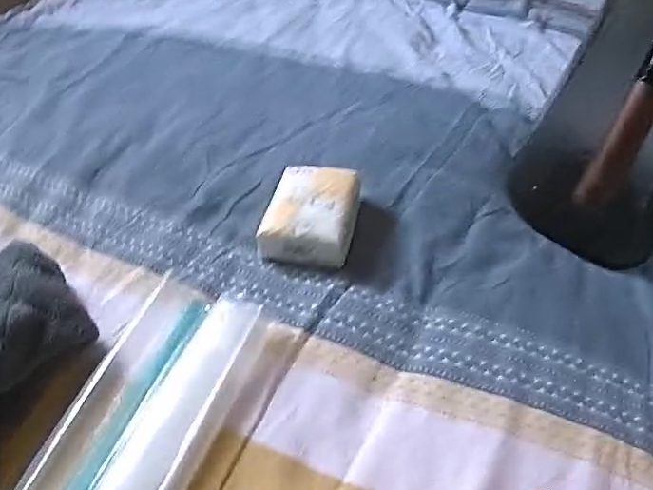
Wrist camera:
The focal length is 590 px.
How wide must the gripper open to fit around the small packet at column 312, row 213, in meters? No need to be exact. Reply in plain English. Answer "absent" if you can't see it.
The span of the small packet at column 312, row 213 from edge to edge is 0.06 m.

